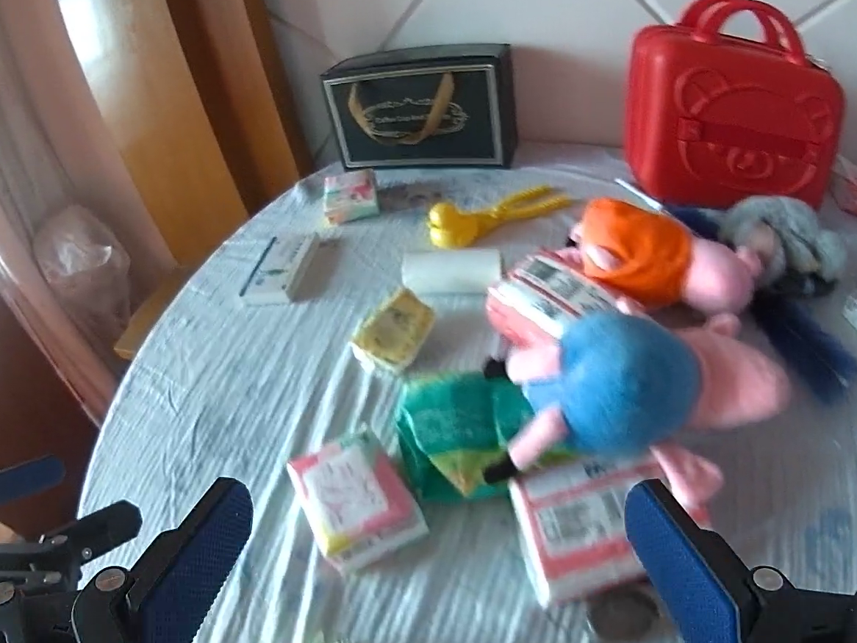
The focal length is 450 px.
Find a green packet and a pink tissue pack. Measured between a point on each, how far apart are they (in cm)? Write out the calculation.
Green packet: pixel (459, 436), depth: about 32.1 cm
Pink tissue pack: pixel (356, 505), depth: about 28.9 cm
Difference in the image plane: about 8.2 cm
Depth difference = 32.1 - 28.9 = 3.2 cm
Distance = sqrt(difference in the image plane^2 + depth difference^2) = sqrt(8.2^2 + 3.2^2) = 8.8 cm
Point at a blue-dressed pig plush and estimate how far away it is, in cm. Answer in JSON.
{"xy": [624, 391], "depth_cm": 24.0}
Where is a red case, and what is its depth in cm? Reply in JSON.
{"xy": [732, 115], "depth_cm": 39.5}
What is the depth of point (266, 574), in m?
0.304
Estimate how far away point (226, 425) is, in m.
0.404
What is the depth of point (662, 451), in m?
0.268
